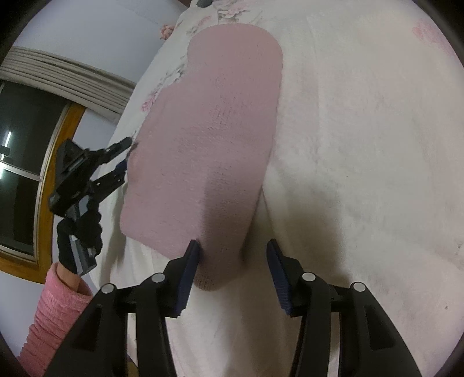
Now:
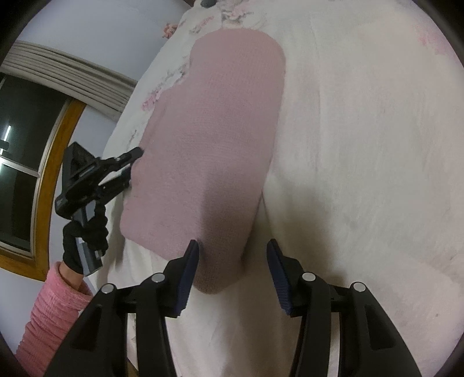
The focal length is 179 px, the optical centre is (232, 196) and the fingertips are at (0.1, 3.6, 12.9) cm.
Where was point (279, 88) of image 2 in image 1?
[277, 83]
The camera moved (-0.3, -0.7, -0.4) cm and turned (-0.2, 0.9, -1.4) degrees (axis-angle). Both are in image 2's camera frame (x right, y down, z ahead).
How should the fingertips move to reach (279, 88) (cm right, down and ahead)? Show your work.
In image 1: (277, 83)
Lens distortion: too large to triangulate
Estimated depth ≈ 15.6 cm
Right of the camera ≈ 5.0 cm
Down from the camera ≈ -11.2 cm
Offset = (right, down, depth) − fingertips = (5.0, -11.2, 15.6) − (0.1, 3.6, 12.9) = (4.9, -14.8, 2.7) cm
Between the fingers? no
